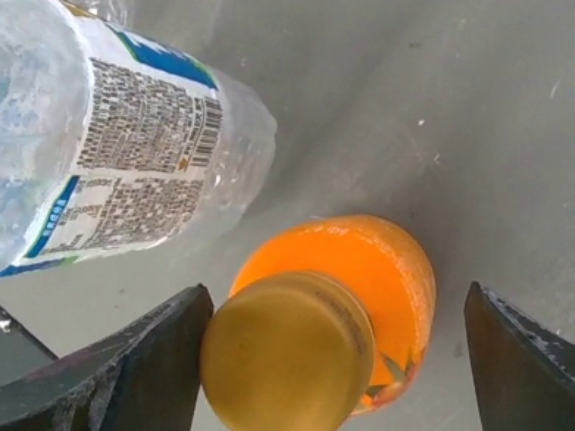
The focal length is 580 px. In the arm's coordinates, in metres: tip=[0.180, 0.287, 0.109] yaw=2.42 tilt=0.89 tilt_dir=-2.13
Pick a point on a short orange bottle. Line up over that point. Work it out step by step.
Short orange bottle: at (315, 342)
Where the gripper would land: (338, 299)
Offset right in the image ~ 0.000 m
Offset up in the image ~ -0.007 m
Image right, in the arm's axes = (cos(yaw), sin(yaw)) = (cos(2.42), sin(2.42)) = (-0.751, 0.661)
Image up, in the arm's axes = (-sin(yaw), cos(yaw)) = (-0.661, -0.751)
Move = offset right * image right + offset up * image up = 0.000 * (-0.751, 0.661) + (-0.007) * (-0.661, -0.751) = (0.005, 0.005) m
Target = tip + move = (0.180, 0.287) + (0.005, 0.005) = (0.185, 0.292) m
Distance to move = sqrt(0.005**2 + 0.005**2) = 0.007 m
Lined up before moving (within 0.02 m)? 0.007 < 0.02, so yes
